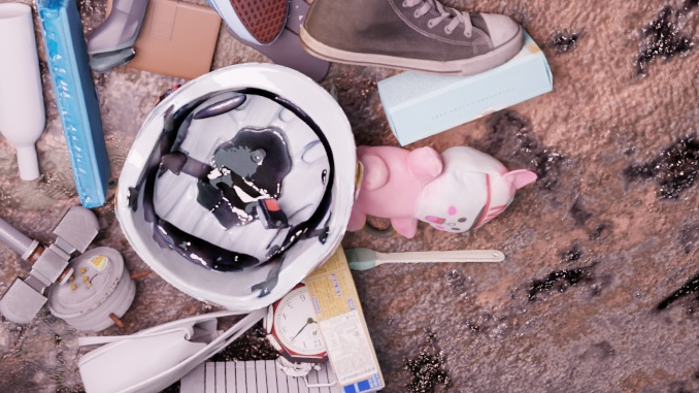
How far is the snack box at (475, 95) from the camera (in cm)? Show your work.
Opposite edges: (385, 115), (545, 56)
Real span parallel to the image plane ≈ 18.5 cm
Apparent span = √((545 − 385)² + (115 − 56)²) = 171 px
Focal length ≈ 950 px
Depth = focal length × real span / apparent span = 950 × 18.5 / 171 = 102.8 cm
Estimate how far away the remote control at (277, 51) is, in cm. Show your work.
Opposite edges: (236, 38), (328, 70)
Real span parallel to the image plane ≈ 10.6 cm
Apparent span = √((328 − 236)² + (70 − 38)²) = 97 px
Depth = focal length × real span / apparent span = 950 × 10.6 / 97 = 103.8 cm
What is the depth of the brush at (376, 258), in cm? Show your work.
Opposite edges: (347, 258), (504, 258)
Real span parallel to the image plane ≈ 19.3 cm
Apparent span = 504 − 347 = 157 px
Depth = focal length × real span / apparent span = 950 × 19.3 / 157 = 116.8 cm
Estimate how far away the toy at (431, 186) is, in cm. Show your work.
Opposite edges: (359, 180), (536, 180)
Real span parallel to the image plane ≈ 19.9 cm
Apparent span = 536 − 359 = 177 px
Depth = focal length × real span / apparent span = 950 × 19.9 / 177 = 106.8 cm
